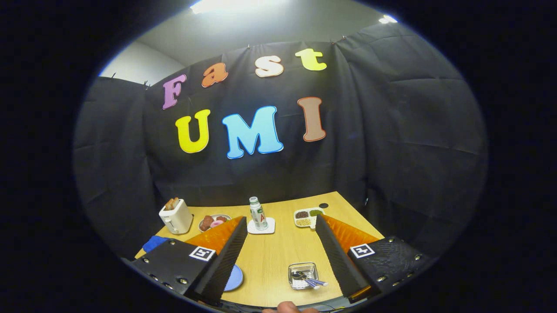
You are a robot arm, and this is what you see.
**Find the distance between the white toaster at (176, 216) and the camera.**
about 20.8 in

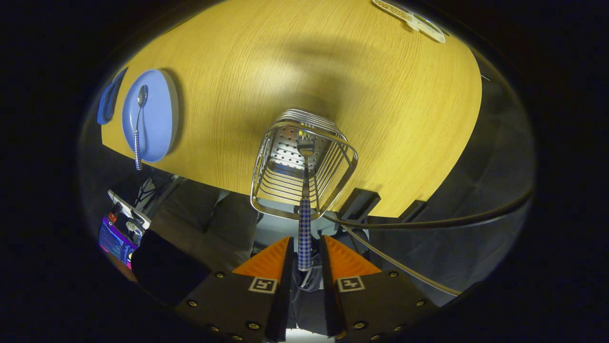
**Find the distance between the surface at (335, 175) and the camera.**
about 9.9 in

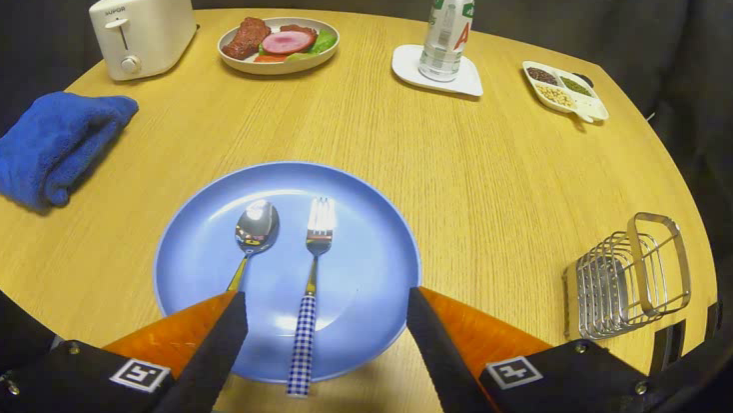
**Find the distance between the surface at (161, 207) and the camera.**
about 10.9 in

